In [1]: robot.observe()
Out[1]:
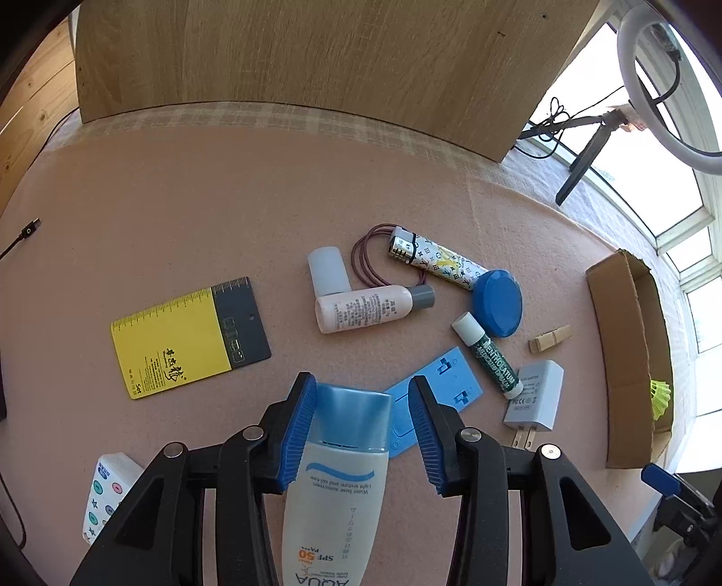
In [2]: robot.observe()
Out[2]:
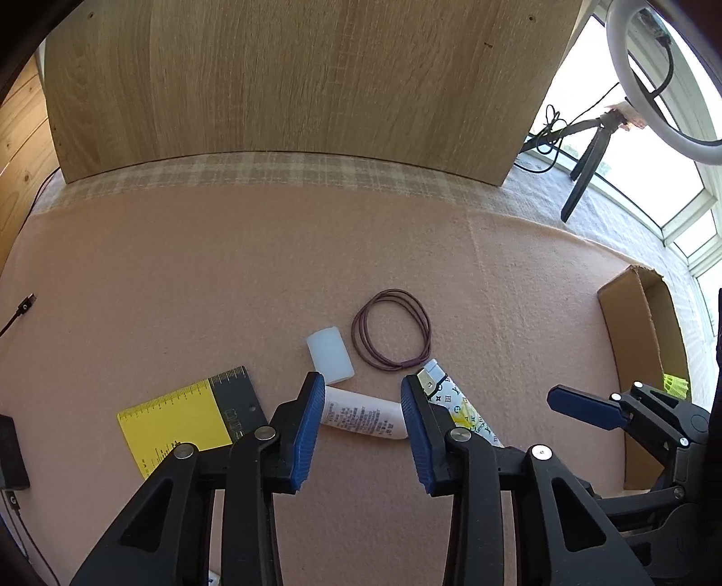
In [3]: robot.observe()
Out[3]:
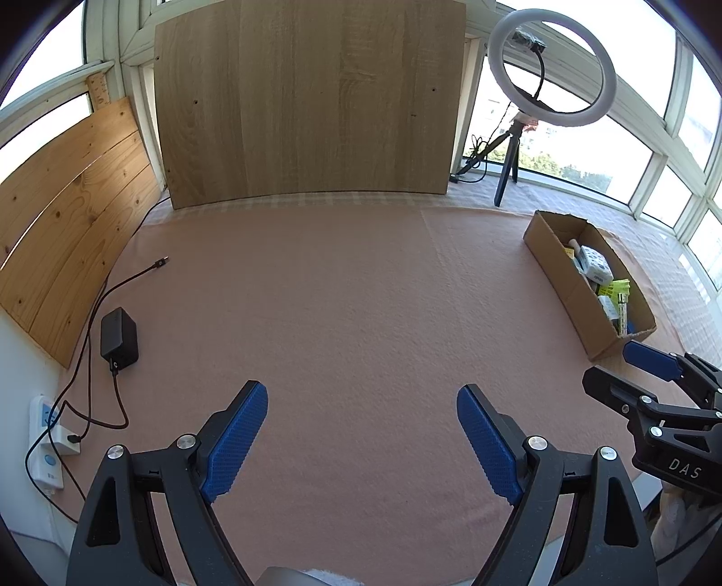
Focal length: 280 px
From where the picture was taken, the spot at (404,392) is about 10.3 inches away.
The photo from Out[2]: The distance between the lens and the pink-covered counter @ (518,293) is 8.5 inches.
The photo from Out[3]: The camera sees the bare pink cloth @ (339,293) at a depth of 13.1 inches.
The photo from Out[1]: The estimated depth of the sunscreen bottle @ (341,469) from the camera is 4.3 inches.
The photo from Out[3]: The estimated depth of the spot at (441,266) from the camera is 14.7 inches.
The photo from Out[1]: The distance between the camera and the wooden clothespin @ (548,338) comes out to 7.6 inches.
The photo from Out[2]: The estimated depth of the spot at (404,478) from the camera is 5.5 inches.
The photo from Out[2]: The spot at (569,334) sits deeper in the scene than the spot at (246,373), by 2.6 inches.
